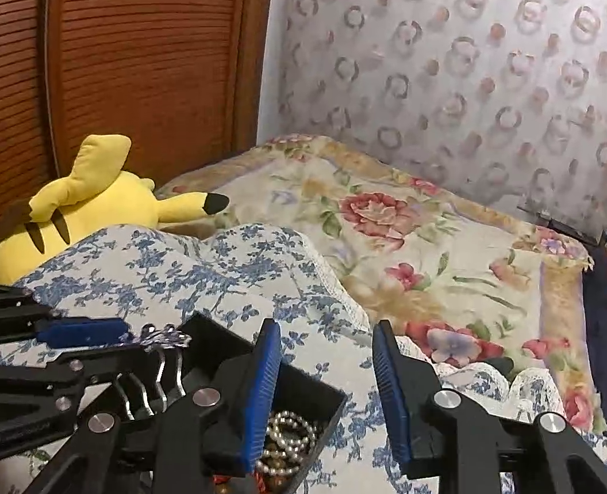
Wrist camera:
Q: How far back from the lens is the spot at pixel x=303, y=191?
A: 44.8 inches
Q: What depth does the camera see the spot at pixel x=223, y=72 at?
A: 45.8 inches
Q: quick q: the spot at pixel x=300, y=2 under 30 inches from the cam? Answer yes or no.
A: No
Q: Is the spot at pixel x=191, y=94 farther from the camera than the spot at pixel x=54, y=398, or is it the other way around?
A: The spot at pixel x=191, y=94
